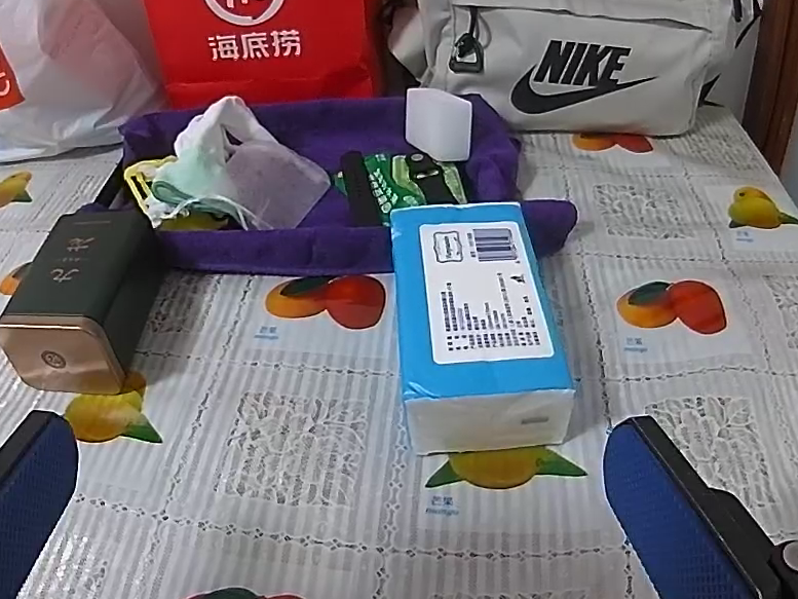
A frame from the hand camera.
> width check, the blue tissue pack at x=479, y=315 vs 6 cm: is it wider
A: Yes B: No
A
> What is the distance between the camera and the blue tissue pack at x=479, y=315?
A: 22.0 cm B: 33.8 cm C: 51.9 cm D: 14.3 cm
B
> Please report the distance between the lens and the purple tray at x=289, y=249.
A: 442.4 cm B: 45.2 cm C: 206.8 cm D: 96.6 cm
B
> Estimate the distance that separates the purple tray at x=289, y=249 and the blue tissue pack at x=479, y=315.
A: 8.1 cm B: 16.4 cm
B
